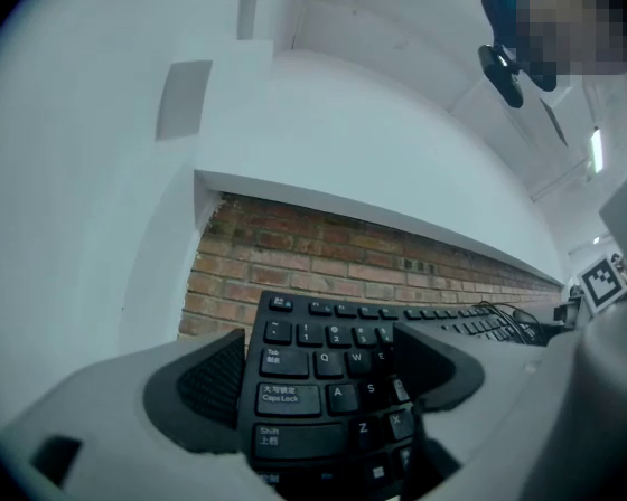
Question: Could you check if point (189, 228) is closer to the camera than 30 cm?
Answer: No

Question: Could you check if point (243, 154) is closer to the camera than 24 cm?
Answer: No

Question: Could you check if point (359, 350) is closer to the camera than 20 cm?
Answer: Yes

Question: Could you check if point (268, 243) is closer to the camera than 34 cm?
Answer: No

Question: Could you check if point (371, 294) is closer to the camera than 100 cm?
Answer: Yes

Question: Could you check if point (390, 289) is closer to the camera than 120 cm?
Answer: Yes

